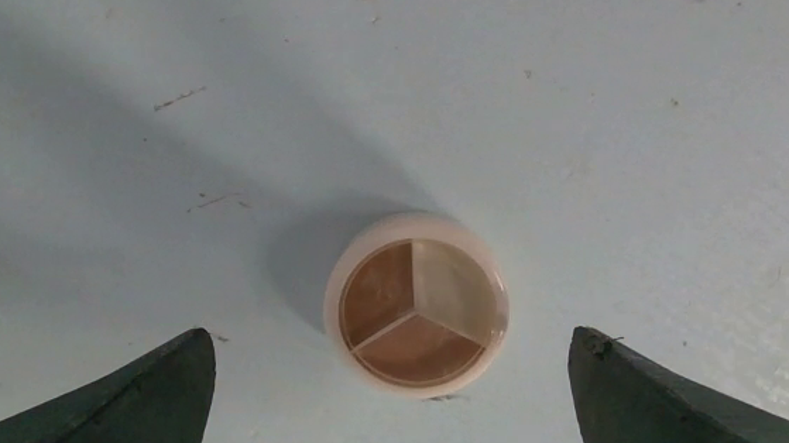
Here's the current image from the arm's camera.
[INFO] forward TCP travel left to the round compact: 1.4 cm
